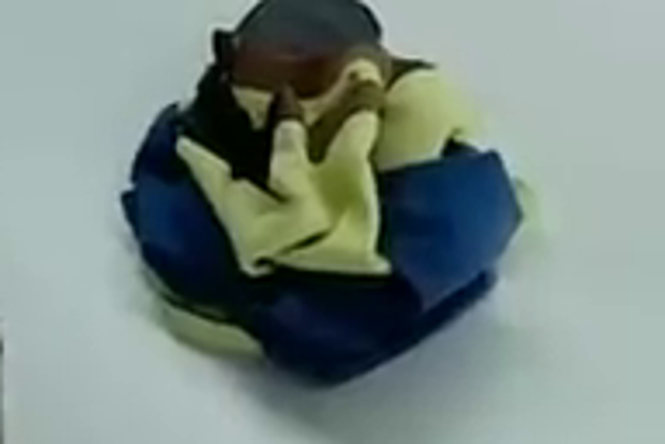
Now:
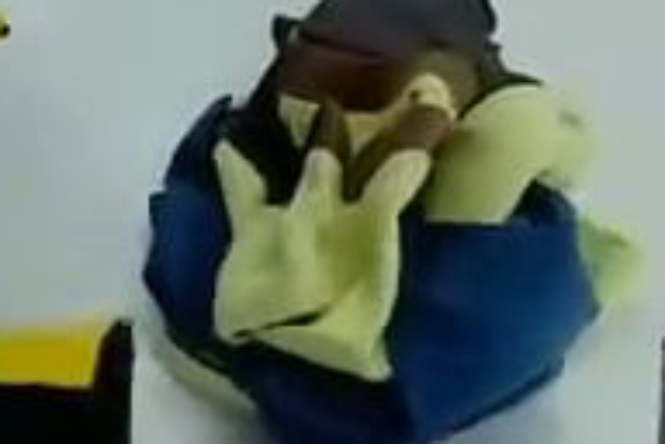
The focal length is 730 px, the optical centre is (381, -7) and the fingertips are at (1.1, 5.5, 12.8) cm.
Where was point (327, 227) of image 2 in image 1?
[312, 173]
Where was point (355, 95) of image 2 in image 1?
[296, 84]
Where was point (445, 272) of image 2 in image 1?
[409, 195]
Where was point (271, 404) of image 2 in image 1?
[275, 327]
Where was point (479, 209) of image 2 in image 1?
[418, 155]
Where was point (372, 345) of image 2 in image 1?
[372, 250]
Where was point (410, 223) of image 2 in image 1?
[373, 166]
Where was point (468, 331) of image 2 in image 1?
[439, 232]
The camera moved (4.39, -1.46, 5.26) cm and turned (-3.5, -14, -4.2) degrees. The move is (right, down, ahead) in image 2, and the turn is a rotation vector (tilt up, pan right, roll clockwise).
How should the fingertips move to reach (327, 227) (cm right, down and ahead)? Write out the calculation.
Match in image 1: (312, 173)
Lens distortion: small
With the camera's turn undone = (312, 173) rotated by (3.5, 14, 4.2) degrees = (480, 128)
Shift in x = 480 - 327 = 153 px
Pixels from centre = 480 - 381 = 99 px
Depth = (focal length × move right - pixels from centre × move ahead) / shift = (730 × 4.39 - 99 × 5.26) / 153 = (3204.7 - 520.74) / 153 = 2683.96 / 153 = 17.5 cm
Right of the camera ≈ -1.3 cm
Down from the camera ≈ 5.8 cm
From the fingertips = (right, down, depth) - fingertips = (-1.3, 5.8, 17.5) - (1.1, 5.5, 12.8) = (-2.4, 0.3, 4.7) cm
Is that point where the fingertips would close? no
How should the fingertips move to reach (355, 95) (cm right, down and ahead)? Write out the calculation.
Match in image 1: (296, 84)
Lens distortion: small
With the camera's turn undone = (296, 84) rotated by (3.5, 14, 4.2) degrees = (470, 39)
Shift in x = 470 - 355 = 115 px
Pixels from centre = 470 - 381 = 89 px
Depth = (focal length × move right - pixels from centre × move ahead) / shift = (730 × 4.39 - 89 × 5.26) / 115 = (3204.7 - 468.14) / 115 = 2736.56 / 115 = 23.8 cm
Right of the camera = (x - centre x) × depth / focal length = (355 - 381) × 23.8 / 730 = -0.8 cm
Down from the camera = (y - centre y) × depth / focal length = (95 - (-7)) × 23.8 / 730 = 3.3 cm
From the fingertips = (right, down, depth) - fingertips = (-0.8, 3.3, 23.8) - (1.1, 5.5, 12.8) = (-1.9, -2.2, 11.0) cm
Is that point where the fingertips would close? no
